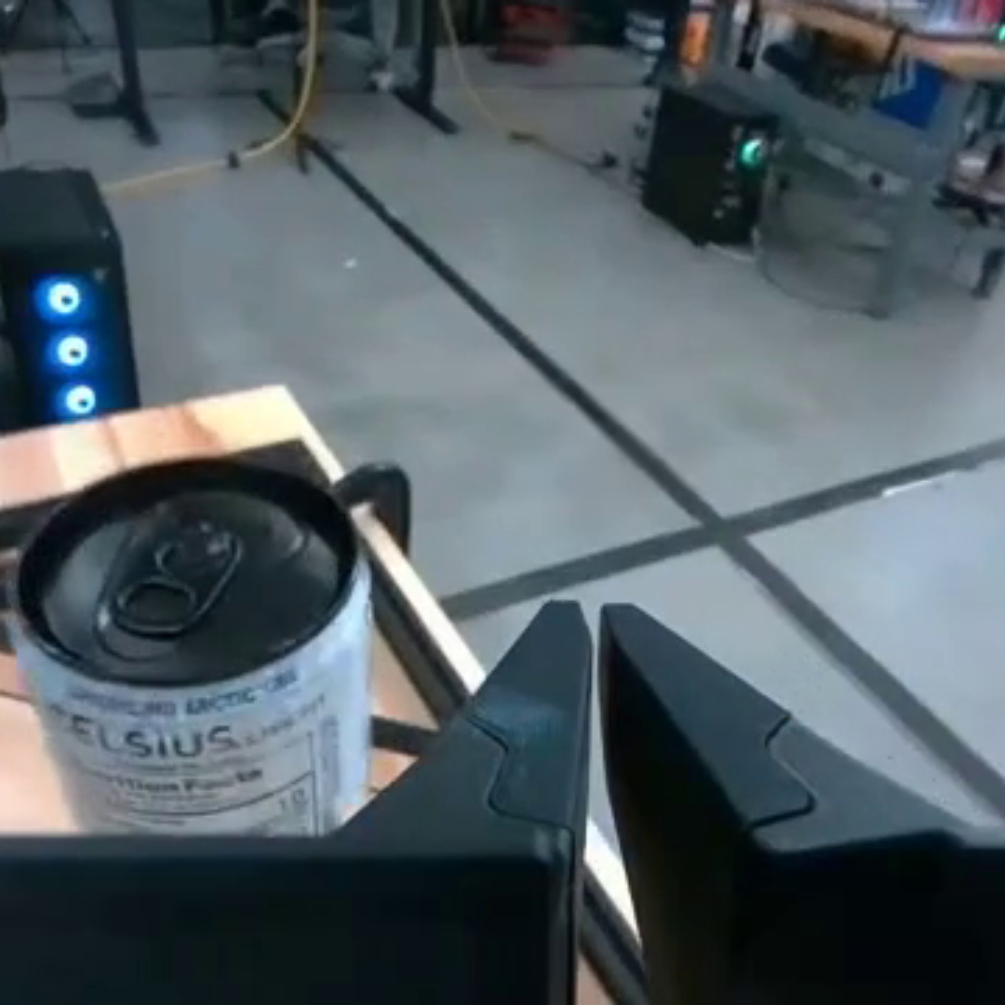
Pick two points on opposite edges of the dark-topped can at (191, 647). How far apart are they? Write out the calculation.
Physical size ≈ 5.5 cm
Endpoints: (18, 647), (369, 647)
Apparent size = 369 - 18 = 351 px
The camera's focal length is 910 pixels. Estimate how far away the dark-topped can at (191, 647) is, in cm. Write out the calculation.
Depth = focal length × physical size / apparent size = 910 × 5.5 / 351 = 14.3 cm
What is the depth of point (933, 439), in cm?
242.9
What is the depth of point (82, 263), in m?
1.767
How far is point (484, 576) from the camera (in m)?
1.846
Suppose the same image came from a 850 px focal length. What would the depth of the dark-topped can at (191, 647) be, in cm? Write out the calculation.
Depth = focal length × physical size / apparent size = 850 × 5.5 / 351 = 13.3 cm
